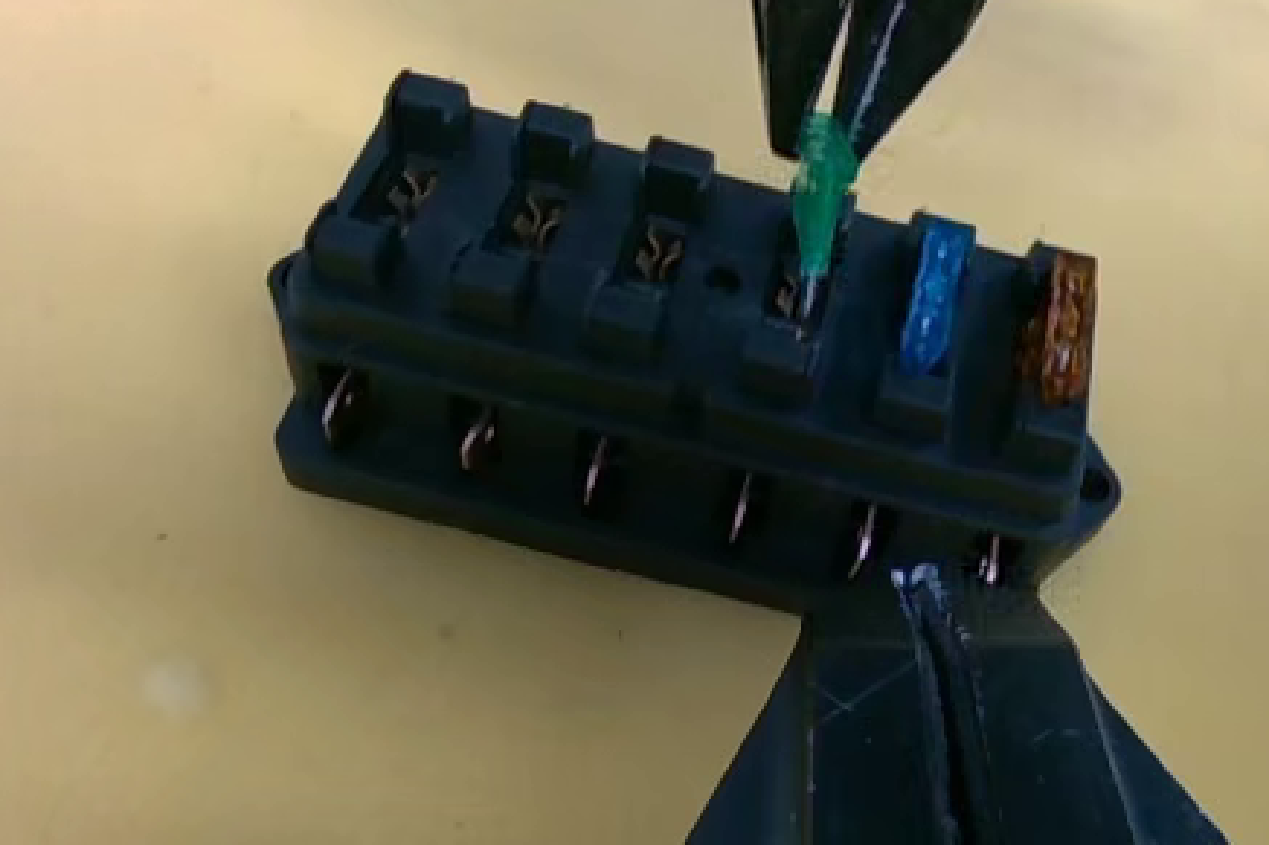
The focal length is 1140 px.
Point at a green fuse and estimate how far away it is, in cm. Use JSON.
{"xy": [820, 190], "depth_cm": 12.4}
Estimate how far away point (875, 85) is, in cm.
11.9
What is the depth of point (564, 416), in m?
0.127
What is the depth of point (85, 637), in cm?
12.6
